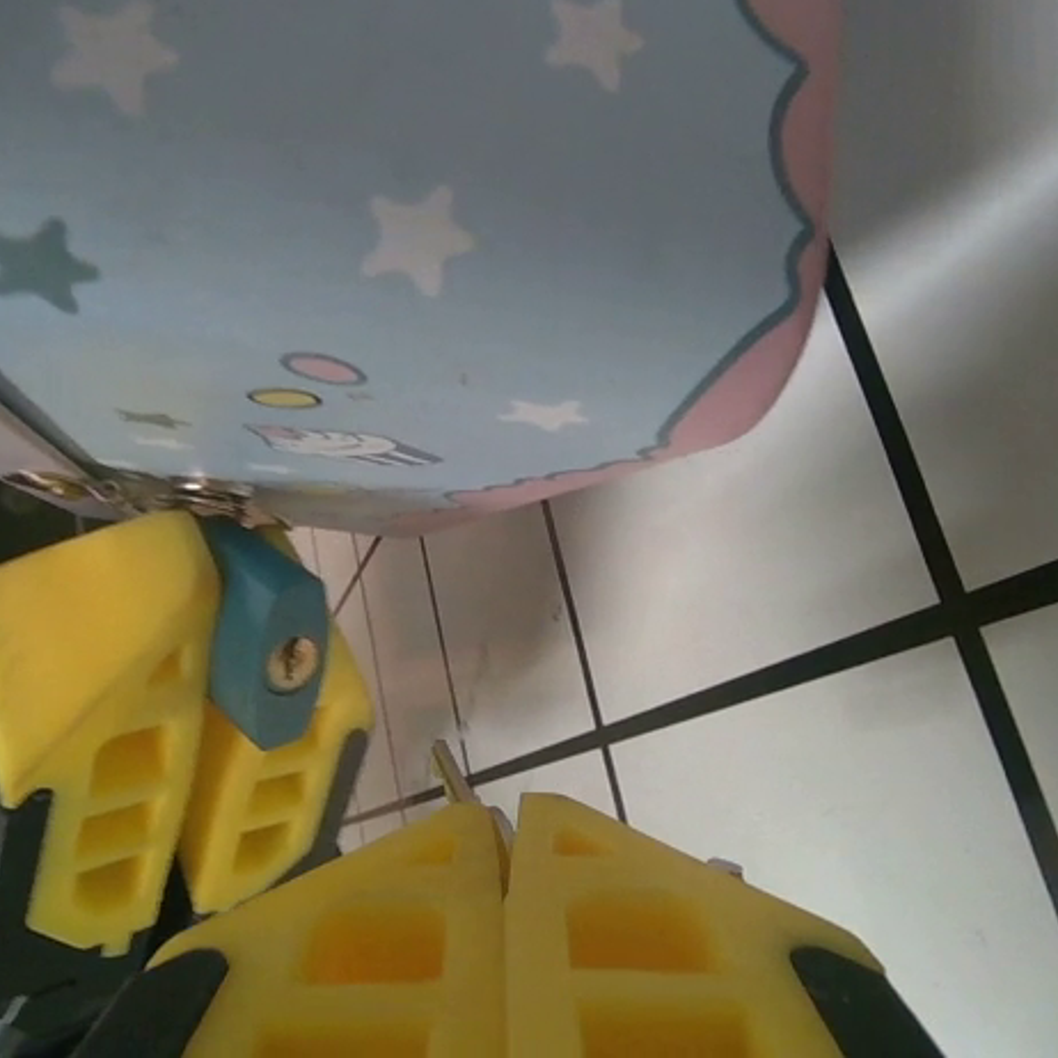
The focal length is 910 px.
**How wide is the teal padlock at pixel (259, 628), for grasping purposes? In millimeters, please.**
about 15 mm

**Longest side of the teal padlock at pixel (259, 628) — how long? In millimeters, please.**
about 29 mm

